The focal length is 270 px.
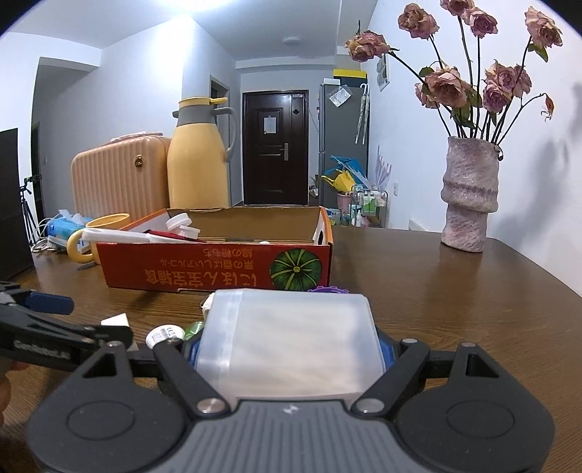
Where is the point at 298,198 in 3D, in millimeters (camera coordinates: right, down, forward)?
(117, -1135, 4711)

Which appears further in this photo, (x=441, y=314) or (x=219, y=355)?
(x=441, y=314)

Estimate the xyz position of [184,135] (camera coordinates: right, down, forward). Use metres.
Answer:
(-0.230, -0.272, 0.500)

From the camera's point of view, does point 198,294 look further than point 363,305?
Yes

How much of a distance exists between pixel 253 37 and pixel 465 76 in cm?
345.0

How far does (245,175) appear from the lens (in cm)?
464.8

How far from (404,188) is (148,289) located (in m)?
1.641

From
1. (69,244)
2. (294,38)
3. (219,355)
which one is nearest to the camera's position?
(219,355)

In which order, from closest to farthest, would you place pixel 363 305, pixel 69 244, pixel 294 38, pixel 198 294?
pixel 363 305 → pixel 198 294 → pixel 69 244 → pixel 294 38

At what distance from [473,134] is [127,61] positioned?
3.604m

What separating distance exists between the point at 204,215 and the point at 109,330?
1.301ft

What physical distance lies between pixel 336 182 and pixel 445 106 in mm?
2294

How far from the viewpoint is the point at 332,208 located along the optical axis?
3.081m

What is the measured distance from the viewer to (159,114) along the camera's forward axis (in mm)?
2355

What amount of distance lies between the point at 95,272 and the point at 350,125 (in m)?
2.965

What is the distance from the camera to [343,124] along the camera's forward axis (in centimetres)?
271.2

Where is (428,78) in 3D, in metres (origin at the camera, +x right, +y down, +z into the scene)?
(0.217, -0.294, 0.316)

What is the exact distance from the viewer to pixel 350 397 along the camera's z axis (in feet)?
0.289

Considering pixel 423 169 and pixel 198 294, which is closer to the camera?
pixel 198 294

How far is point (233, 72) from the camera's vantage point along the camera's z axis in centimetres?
367.6

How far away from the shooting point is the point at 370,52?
339mm

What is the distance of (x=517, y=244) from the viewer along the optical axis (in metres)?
0.525

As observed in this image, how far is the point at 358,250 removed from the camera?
48.6 cm
